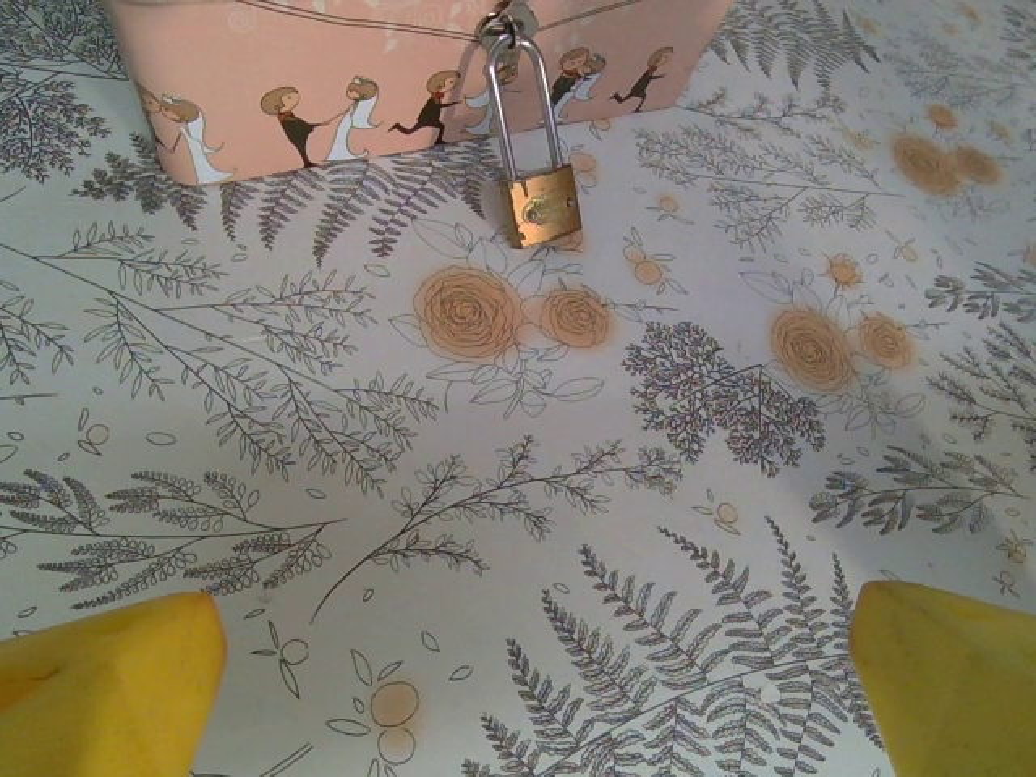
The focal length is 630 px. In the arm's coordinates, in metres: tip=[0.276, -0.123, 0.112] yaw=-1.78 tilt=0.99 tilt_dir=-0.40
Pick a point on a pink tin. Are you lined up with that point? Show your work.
Pink tin: pixel (324, 65)
Going straight down, the gripper lands at: (439, 676)
Gap right in the picture: about -0.054 m
Gap up in the picture: about 0.175 m
Picture right, in the arm's axes = (cos(yaw), sin(yaw)) = (cos(-1.78), sin(-1.78)) = (-0.208, -0.978)
Picture up, in the arm's axes = (-sin(yaw), cos(yaw)) = (0.978, -0.208)
Move = gap right * picture right + gap up * picture up = -0.054 * (-0.208, -0.978) + 0.175 * (0.978, -0.208) = (0.182, 0.016) m
Goal = tip + move = (0.276, -0.123) + (0.182, 0.016) = (0.458, -0.107) m
Distance to move = sqrt(0.182^2 + 0.016^2) = 0.183 m
Lined up (within 0.02 m)? 0.183 >= 0.02, so no
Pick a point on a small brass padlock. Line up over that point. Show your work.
Small brass padlock: pixel (539, 203)
Going straight down, the gripper lands at: (439, 676)
Gap right in the picture: about 0.025 m
Gap up in the picture: about 0.161 m
Picture right, in the arm's axes = (cos(yaw), sin(yaw)) = (cos(-1.78), sin(-1.78)) = (-0.208, -0.978)
Picture up, in the arm's axes = (-sin(yaw), cos(yaw)) = (0.978, -0.208)
Move = gap right * picture right + gap up * picture up = 0.025 * (-0.208, -0.978) + 0.161 * (0.978, -0.208) = (0.152, -0.058) m
Goal = tip + move = (0.276, -0.123) + (0.152, -0.058) = (0.428, -0.181) m
Distance to move = sqrt(0.152^2 + (-0.058)^2) = 0.163 m
Lined up to begin with (within 0.02 m)? 0.163 >= 0.02, so no
